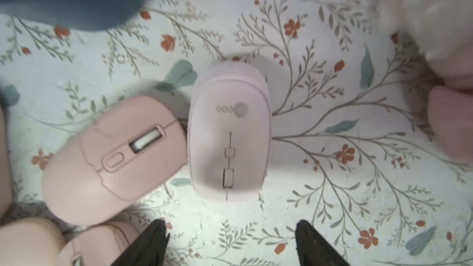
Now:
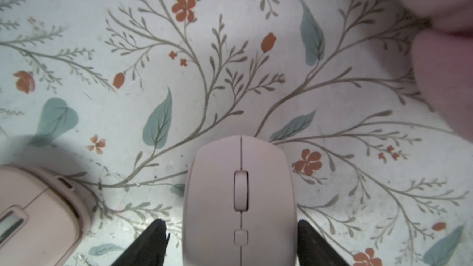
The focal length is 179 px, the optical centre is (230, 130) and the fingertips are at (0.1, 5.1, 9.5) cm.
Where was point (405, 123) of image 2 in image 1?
[412, 144]
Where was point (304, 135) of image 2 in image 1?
[347, 134]
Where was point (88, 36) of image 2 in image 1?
[222, 25]
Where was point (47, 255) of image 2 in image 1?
[168, 167]
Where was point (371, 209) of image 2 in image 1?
[379, 199]
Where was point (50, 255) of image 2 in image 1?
[170, 168]
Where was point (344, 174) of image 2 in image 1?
[366, 168]
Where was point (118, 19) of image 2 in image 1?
[247, 21]
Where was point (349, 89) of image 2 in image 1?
[382, 111]
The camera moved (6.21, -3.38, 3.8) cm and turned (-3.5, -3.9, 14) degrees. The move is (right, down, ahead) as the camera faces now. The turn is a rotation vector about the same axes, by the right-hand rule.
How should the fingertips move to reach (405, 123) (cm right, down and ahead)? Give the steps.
Same point in image 1: (412, 144)
Lens distortion: small
Corrected for the turn = (412, 144) rotated by (3.5, 3.9, -14) degrees = (436, 84)
Disparity in y = 84 - 123 = -39 px
Pixels from centre = 84 - 130 = -46 px
Depth = (focal length · move down - pixels from centre · move ahead) / disparity = (179 · (-3.38) - (-46) · 3.8) / (-39) = (-605.02 - (-174.8)) / (-39) = -430.22 / (-39) = 11.0 cm
Right of the camera = (x - centre x) · depth / focal length = (405 - 230) · 11.0 / 179 = 10.8 cm
Down from the camera = (y - centre y) · depth / focal length = (123 - 130) · 11.0 / 179 = -0.4 cm
Offset = (right, down, depth) - fingertips = (10.8, -0.4, 11.0) - (0.1, 5.1, 9.5) = (10.7, -5.5, 1.5) cm
Would the fingertips close on that exact spot? no
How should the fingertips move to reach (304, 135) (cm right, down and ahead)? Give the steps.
Same point in image 1: (347, 134)
Lens distortion: small
Corrected for the turn = (347, 134) rotated by (3.5, 3.9, -14) degrees = (362, 92)
Disparity in x = 362 - 304 = 58 px
Pixels from centre = 362 - 230 = 132 px
Depth = (focal length · move right - pixels from centre · move ahead) / disparity = (179 · 6.21 - 132 · 3.8) / 58 = (1111.59 - 501.6) / 58 = 609.99 / 58 = 10.5 cm
Right of the camera = (x - centre x) · depth / focal length = (304 - 230) · 10.5 / 179 = 4.3 cm
Down from the camera = (y - centre y) · depth / focal length = (135 - 130) · 10.5 / 179 = 0.3 cm
Offset = (right, down, depth) - fingertips = (4.3, 0.3, 10.5) - (0.1, 5.1, 9.5) = (4.2, -4.8, 1.0) cm
Would the fingertips close on that exact spot? no
